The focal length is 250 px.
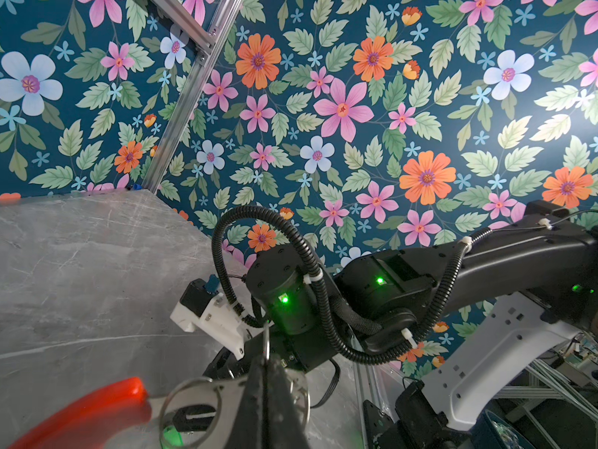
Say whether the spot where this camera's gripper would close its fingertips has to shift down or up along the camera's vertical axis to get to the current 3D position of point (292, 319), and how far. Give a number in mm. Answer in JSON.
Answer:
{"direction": "down", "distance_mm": 27}

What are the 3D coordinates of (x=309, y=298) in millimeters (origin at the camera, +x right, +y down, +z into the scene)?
(7, 62, 224)

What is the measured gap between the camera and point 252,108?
2.181 ft

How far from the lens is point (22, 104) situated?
334 mm

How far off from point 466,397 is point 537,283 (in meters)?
0.19

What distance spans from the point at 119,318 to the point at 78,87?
1.243 feet

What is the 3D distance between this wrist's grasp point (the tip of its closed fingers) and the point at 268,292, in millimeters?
116

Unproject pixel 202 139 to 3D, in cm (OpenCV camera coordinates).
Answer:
(-28.2, -22.7, 69.3)

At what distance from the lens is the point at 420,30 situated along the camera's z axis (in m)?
0.60

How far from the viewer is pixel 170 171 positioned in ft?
2.36

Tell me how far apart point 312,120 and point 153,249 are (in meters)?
0.48

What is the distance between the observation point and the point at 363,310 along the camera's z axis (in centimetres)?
24.6

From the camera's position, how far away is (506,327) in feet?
1.17

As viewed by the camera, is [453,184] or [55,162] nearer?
[55,162]

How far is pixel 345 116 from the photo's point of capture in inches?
25.53

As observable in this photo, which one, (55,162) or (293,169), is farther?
(293,169)

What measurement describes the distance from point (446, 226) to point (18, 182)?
35.72 inches

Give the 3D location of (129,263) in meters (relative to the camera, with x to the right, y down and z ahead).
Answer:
(-0.311, 0.067, 0.423)

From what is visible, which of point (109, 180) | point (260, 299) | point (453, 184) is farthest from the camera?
point (453, 184)

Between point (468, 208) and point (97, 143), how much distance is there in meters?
0.86

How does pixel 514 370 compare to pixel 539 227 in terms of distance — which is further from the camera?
pixel 514 370

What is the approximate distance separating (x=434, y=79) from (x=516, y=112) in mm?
185

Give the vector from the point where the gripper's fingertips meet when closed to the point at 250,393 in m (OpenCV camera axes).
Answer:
(-0.002, -0.005, -0.020)

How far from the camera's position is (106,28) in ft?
1.28

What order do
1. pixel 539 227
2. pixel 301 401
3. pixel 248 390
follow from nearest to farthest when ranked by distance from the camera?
pixel 248 390, pixel 301 401, pixel 539 227

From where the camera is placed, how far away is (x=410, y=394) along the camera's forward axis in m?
0.44

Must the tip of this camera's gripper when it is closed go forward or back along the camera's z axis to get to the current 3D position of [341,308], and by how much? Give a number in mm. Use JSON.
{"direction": "forward", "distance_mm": 136}
